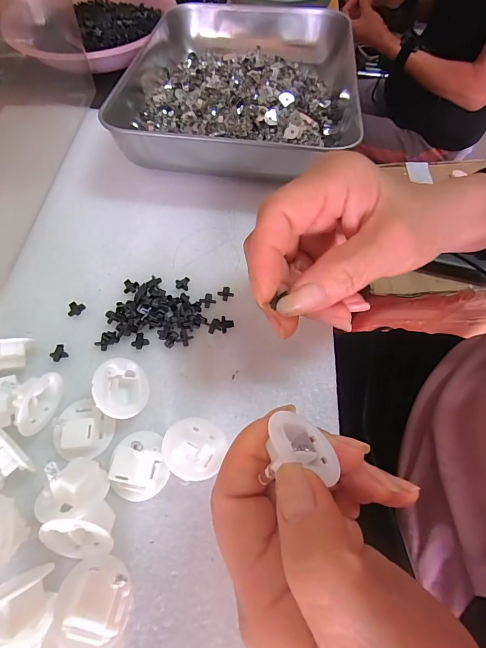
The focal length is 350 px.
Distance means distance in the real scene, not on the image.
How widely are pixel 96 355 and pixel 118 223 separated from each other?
109 mm

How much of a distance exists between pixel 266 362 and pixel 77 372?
116 millimetres

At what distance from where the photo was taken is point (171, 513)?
18.9 cm

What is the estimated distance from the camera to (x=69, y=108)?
31.5 cm

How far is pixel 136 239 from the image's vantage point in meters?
0.258

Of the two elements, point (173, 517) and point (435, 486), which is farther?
point (435, 486)

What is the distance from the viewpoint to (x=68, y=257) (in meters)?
0.248

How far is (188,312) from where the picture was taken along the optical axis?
0.731 feet

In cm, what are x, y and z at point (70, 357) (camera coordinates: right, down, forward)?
(-10.9, 1.8, 21.9)

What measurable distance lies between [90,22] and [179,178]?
254 millimetres

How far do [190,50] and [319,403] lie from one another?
1.339 ft

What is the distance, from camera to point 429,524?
0.288 metres

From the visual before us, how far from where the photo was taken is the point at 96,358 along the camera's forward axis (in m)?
0.219

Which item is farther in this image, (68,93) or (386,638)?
(68,93)

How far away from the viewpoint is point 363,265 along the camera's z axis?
156 mm

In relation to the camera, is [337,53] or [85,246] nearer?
[85,246]

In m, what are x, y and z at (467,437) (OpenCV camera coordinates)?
(0.176, 0.086, 0.288)

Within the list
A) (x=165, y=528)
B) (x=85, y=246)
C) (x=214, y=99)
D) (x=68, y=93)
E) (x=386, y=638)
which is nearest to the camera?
(x=386, y=638)

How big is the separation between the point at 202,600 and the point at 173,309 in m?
0.151

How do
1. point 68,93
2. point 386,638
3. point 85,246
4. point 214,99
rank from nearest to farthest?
point 386,638 < point 85,246 < point 214,99 < point 68,93

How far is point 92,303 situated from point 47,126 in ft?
0.658

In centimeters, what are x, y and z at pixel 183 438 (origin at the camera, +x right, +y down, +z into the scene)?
(-3.2, 5.7, 19.0)

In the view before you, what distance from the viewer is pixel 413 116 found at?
30.52 inches
